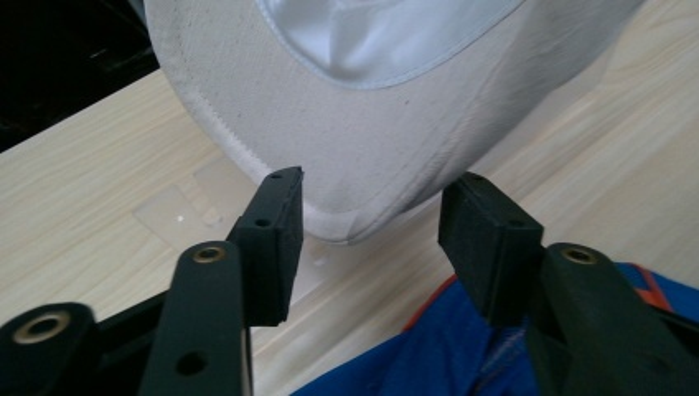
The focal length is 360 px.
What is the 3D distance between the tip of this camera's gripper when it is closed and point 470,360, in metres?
0.081

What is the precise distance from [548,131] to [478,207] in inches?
7.51

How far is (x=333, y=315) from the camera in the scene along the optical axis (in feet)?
0.656

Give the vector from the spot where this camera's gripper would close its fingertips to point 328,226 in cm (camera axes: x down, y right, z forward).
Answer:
(1.1, -2.0, 5.6)

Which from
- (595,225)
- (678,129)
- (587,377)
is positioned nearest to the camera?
(587,377)

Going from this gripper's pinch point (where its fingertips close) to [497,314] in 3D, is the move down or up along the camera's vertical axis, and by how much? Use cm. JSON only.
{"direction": "down", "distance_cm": 2.5}

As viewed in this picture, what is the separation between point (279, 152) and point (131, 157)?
0.709 ft

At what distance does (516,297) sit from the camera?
0.266 feet

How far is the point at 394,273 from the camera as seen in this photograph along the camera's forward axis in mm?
207

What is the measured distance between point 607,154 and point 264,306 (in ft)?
0.763

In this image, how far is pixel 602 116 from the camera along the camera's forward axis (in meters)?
0.237

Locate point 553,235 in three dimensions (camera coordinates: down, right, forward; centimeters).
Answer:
(2.1, 11.4, 19.9)

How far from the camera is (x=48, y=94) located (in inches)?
34.05

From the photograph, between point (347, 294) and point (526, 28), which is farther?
point (347, 294)

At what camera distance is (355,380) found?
13.9cm

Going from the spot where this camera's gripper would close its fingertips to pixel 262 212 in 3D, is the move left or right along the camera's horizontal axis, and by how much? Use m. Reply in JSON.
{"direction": "left", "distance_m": 0.031}

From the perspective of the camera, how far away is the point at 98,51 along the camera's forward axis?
2.984 ft

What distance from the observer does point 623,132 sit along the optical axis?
0.744 ft

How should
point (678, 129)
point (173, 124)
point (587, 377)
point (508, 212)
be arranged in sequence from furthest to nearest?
point (173, 124)
point (678, 129)
point (508, 212)
point (587, 377)

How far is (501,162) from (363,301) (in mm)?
127

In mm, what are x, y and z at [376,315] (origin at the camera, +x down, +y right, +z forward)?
(64, 15, 195)

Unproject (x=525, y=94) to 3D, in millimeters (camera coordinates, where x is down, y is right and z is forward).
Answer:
(-26, 44, 89)

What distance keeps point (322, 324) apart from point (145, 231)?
161 millimetres

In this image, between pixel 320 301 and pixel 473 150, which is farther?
pixel 320 301

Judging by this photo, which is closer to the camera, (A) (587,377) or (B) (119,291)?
(A) (587,377)

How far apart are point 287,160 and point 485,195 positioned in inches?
4.47

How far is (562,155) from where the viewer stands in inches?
8.92
